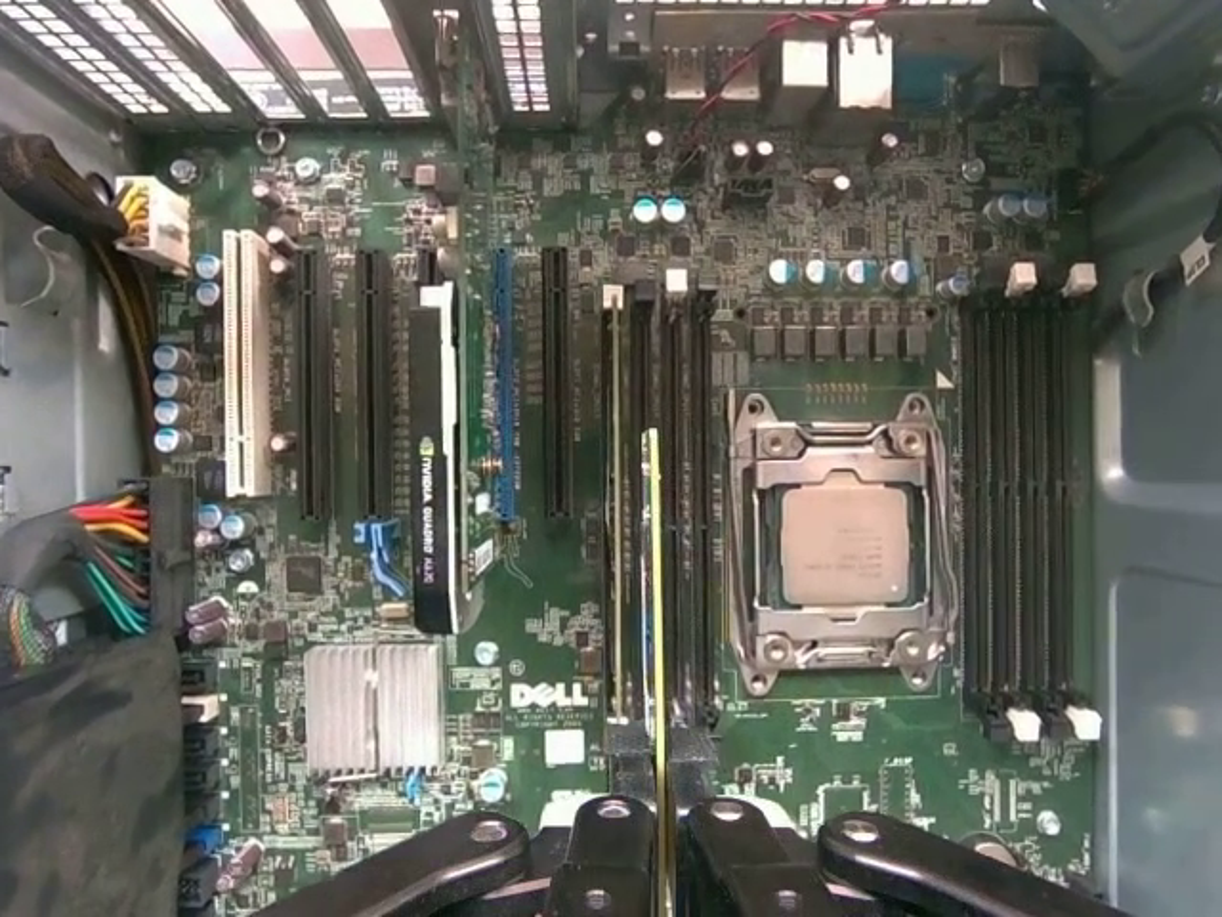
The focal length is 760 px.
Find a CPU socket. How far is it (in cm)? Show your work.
Position in the image: (837, 553)
Endpoints: (836, 423), (845, 668)
Apparent size = sqrt((845 - 836)^2 + (668 - 423)^2) = 245 px
Actual size ≈ 8.3 cm
Distance from the camera = focal length * actual size / apparent size = 760 * 8.3 / 245 = 25.7 cm
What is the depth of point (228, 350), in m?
0.240
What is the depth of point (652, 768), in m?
0.142
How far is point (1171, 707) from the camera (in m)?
0.232
